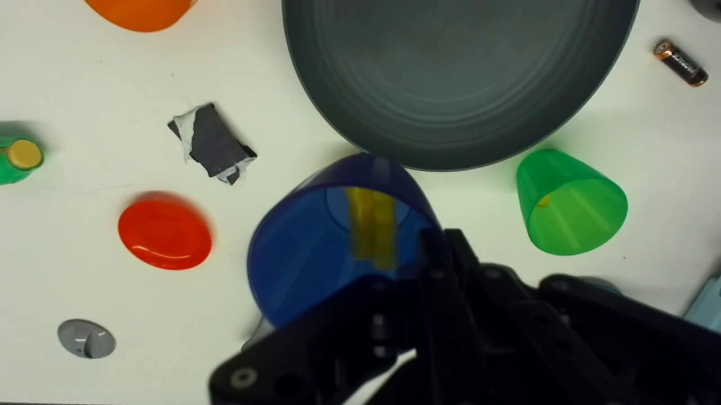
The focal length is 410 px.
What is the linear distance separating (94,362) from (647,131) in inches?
29.11

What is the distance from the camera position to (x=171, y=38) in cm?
34.5

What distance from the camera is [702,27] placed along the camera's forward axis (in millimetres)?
327

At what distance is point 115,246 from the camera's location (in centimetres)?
47.0

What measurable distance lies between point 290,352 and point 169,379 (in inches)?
24.76

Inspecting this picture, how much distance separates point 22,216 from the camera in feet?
1.475

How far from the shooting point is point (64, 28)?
342 millimetres

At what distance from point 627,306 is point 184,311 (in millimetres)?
525

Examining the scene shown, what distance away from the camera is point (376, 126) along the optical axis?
1.197 ft

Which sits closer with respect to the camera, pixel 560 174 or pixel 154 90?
pixel 560 174

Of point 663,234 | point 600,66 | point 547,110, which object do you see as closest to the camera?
point 600,66

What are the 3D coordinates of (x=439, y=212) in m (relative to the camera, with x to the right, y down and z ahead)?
(0.081, 0.010, 0.434)

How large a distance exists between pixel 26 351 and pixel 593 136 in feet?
2.503

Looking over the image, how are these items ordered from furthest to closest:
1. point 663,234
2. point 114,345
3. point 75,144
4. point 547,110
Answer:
point 114,345
point 663,234
point 75,144
point 547,110

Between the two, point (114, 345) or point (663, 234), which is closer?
point (663, 234)

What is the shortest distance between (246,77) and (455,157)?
197mm

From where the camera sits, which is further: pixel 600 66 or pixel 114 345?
pixel 114 345

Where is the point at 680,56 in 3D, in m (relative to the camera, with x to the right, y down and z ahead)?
(0.254, -0.117, 0.330)

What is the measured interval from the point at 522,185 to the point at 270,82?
0.801 ft

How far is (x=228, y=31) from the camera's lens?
0.341m

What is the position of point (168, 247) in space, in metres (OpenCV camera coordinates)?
(-0.215, 0.049, 0.457)

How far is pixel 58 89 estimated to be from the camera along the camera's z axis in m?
0.370

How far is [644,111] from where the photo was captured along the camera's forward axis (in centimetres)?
36.6
